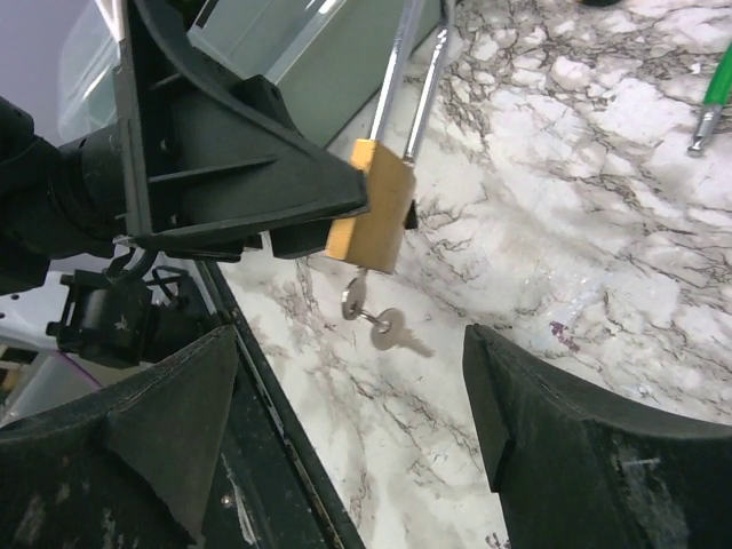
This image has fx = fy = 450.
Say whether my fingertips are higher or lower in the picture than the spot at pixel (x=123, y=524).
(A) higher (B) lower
A
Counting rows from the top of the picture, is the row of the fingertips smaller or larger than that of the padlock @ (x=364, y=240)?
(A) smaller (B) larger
B
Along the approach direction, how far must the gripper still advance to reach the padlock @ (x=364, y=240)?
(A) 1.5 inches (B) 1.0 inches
A
